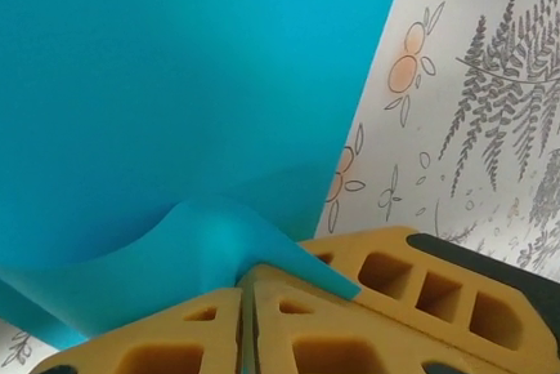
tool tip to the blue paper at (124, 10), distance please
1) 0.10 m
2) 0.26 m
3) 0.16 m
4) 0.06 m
4
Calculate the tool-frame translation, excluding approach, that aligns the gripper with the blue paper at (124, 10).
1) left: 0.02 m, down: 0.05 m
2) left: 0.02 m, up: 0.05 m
2
